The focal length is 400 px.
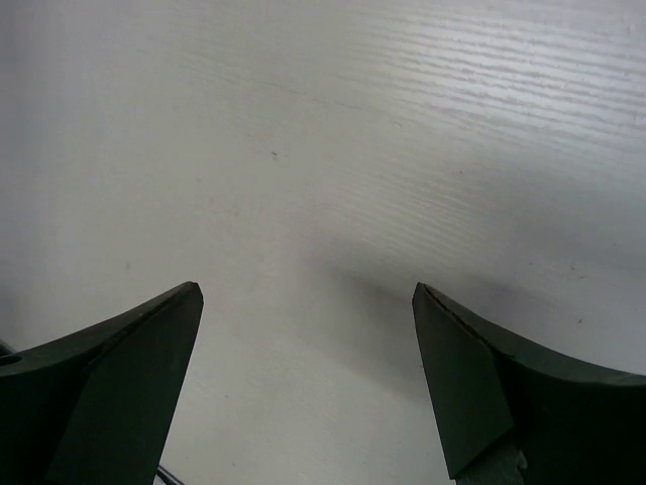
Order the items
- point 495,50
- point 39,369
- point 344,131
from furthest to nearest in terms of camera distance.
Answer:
point 344,131, point 495,50, point 39,369

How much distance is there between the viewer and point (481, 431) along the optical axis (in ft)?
0.29

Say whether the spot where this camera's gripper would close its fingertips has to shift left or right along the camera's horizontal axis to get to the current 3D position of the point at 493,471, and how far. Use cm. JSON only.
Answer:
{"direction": "right", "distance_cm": 4.2}

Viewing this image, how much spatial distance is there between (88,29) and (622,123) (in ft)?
1.20

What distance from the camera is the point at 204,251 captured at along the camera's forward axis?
30.6 cm

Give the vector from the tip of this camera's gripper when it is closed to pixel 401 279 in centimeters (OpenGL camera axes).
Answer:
(5.3, -0.2, -8.9)

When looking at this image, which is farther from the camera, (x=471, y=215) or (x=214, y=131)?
(x=214, y=131)

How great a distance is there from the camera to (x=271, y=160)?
0.26 meters

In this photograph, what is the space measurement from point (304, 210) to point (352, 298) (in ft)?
0.21

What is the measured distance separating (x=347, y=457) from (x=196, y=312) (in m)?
0.20

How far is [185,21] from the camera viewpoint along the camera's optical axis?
0.27 metres

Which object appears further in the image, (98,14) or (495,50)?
(98,14)

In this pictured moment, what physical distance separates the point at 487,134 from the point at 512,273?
7.4 cm

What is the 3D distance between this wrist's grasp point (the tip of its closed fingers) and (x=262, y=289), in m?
0.14

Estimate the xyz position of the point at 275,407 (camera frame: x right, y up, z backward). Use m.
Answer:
(-0.038, -0.125, -0.311)

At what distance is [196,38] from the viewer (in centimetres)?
26.5

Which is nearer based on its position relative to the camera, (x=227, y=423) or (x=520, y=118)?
(x=520, y=118)

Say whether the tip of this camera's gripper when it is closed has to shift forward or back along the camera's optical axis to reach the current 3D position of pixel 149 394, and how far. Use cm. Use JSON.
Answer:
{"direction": "back", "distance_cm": 4.3}

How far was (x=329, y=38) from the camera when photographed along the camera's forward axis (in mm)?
225

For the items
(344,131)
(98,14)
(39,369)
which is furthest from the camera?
(98,14)

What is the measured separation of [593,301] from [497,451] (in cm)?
15.2

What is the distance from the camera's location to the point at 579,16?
0.566 ft

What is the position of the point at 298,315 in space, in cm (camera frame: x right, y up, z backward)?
(-1.8, -4.7, -28.0)

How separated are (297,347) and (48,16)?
0.34 m

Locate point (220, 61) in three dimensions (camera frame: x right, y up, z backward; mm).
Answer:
(-68, 124, -261)

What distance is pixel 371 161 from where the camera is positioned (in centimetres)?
23.0

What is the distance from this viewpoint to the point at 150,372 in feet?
0.35
